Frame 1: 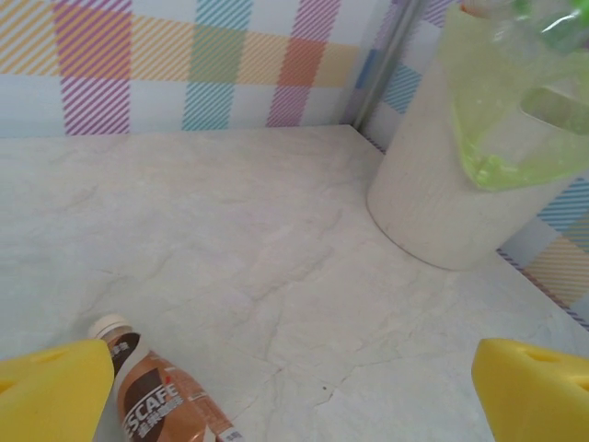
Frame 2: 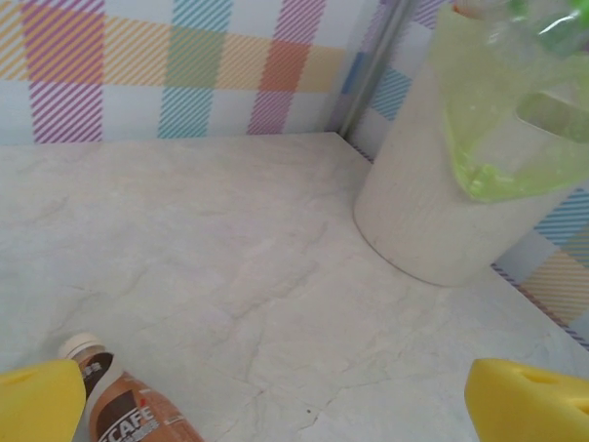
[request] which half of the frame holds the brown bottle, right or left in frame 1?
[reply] left
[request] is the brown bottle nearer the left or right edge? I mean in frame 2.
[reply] left
